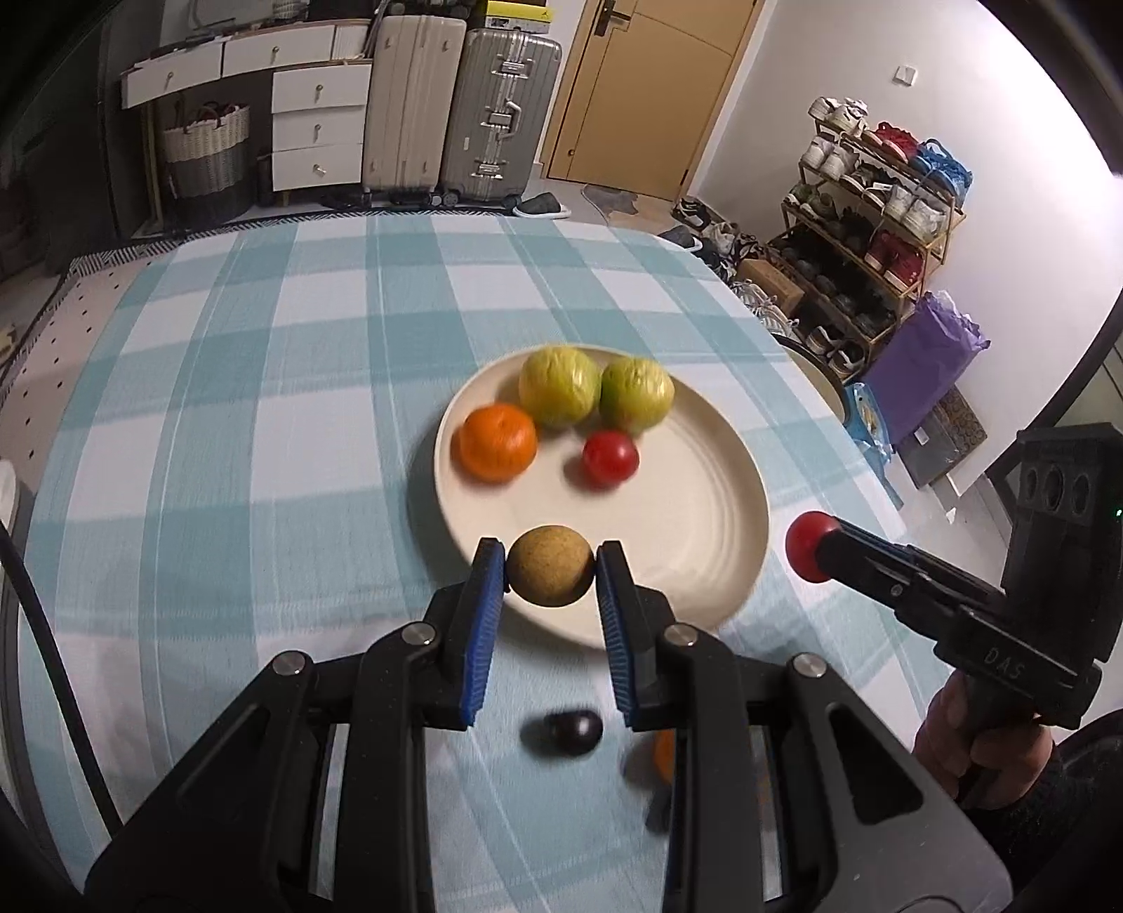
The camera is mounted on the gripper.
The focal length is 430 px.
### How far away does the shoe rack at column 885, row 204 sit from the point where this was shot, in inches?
About 38.9 in.

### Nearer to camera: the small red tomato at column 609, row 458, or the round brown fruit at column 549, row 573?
The round brown fruit.

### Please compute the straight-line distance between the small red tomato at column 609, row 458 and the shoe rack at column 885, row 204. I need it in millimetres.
About 1587 mm.

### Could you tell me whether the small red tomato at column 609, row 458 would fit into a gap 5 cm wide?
Yes.

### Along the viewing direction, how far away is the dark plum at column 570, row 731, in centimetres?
About 14.5 cm.

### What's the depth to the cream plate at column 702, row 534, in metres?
About 0.244 m.

